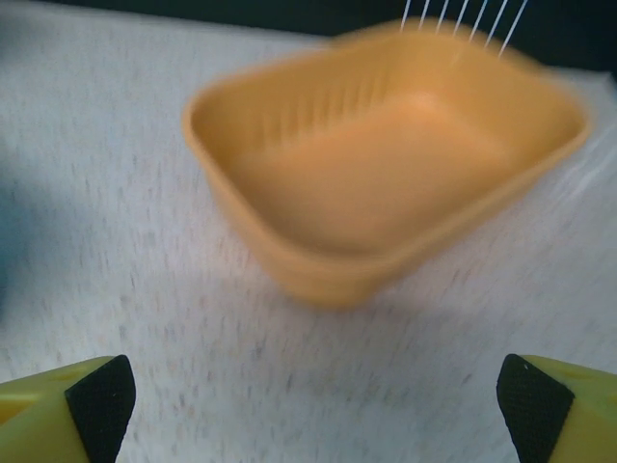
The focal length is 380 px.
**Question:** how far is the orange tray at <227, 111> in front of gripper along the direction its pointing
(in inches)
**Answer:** Roughly 7.5 in.

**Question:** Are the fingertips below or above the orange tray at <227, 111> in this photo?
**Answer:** The fingertips appear below the orange tray at <227, 111> in the photo.

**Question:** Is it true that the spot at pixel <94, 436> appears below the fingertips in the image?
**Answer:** Yes.

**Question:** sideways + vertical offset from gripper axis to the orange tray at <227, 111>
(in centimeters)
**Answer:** Move the gripper 5.7 cm left and 3.6 cm up.

